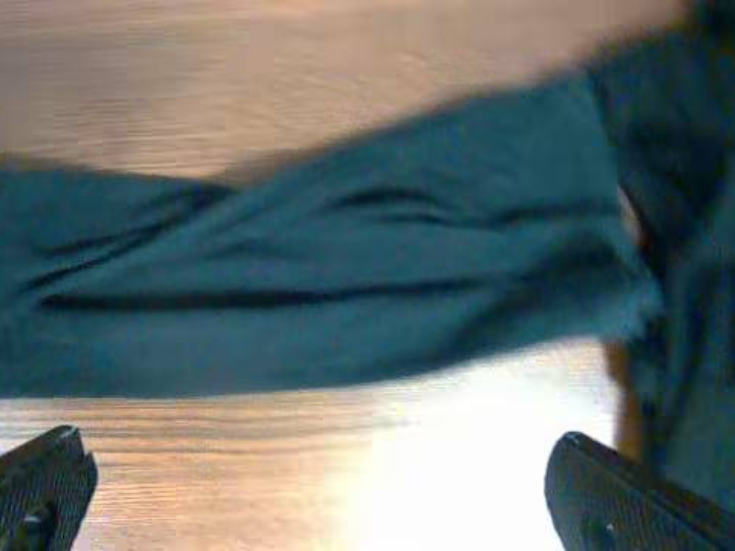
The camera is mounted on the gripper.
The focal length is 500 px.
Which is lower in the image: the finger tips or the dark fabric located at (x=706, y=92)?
The finger tips
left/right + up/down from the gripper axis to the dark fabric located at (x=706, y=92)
218 mm to the right; 49 mm up
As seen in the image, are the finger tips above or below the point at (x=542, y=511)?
Above
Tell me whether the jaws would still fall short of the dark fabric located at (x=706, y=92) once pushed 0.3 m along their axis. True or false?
False
